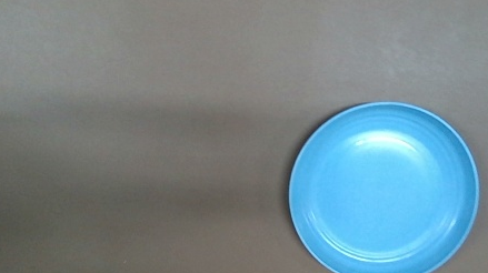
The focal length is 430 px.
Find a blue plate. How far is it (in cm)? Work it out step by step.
Location: (384, 188)
Endpoints: (289, 193), (478, 193)
Apparent size = 478 - 289 = 189 px
Real size ~ 19.7 cm
Distance from the camera = focal length * real size / apparent size = 430 * 19.7 / 189 = 44.8 cm
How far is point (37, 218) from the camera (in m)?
0.491
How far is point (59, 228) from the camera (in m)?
0.493
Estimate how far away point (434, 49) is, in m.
0.449
